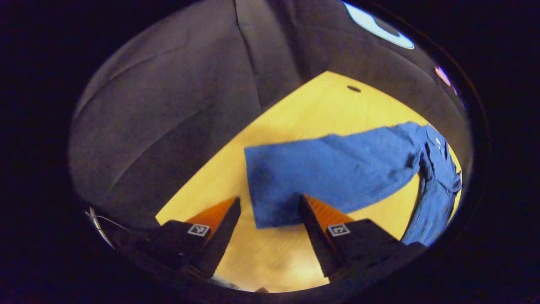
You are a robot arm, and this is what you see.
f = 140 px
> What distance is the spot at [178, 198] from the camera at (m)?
around 0.154 m
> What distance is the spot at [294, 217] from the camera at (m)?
around 0.138 m
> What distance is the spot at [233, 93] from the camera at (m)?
around 0.549 m
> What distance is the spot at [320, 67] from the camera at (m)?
around 0.464 m
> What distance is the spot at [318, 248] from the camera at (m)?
around 0.072 m
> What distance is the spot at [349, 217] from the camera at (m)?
around 0.088 m
